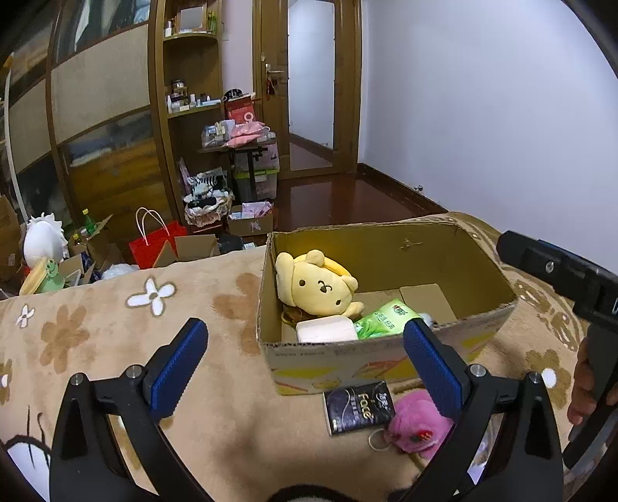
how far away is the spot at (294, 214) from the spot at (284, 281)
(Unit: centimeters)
around 127.1 cm

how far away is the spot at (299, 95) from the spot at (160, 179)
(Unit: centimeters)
around 124.4 cm

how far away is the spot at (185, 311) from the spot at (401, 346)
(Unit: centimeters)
around 28.2 cm

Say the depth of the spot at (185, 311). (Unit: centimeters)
around 30.1 cm

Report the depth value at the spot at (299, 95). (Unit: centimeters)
around 159.8 cm

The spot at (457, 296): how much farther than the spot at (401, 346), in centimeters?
around 11.3 cm

